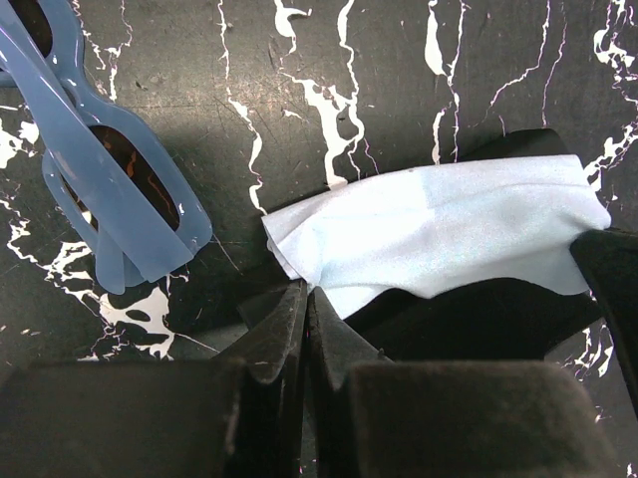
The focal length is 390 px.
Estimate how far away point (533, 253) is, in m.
0.149
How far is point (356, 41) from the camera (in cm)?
16.6
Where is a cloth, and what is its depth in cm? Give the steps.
Pixel: (426, 231)
Edge pixels: (274, 253), (609, 219)
Apparent span = sqrt((609 - 274)^2 + (253 - 219)^2) = 337 px
Actual span ≈ 12.6 cm
Depth = focal length * actual span / apparent span = 390 * 12.6 / 337 = 14.6 cm
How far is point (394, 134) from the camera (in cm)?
18.1
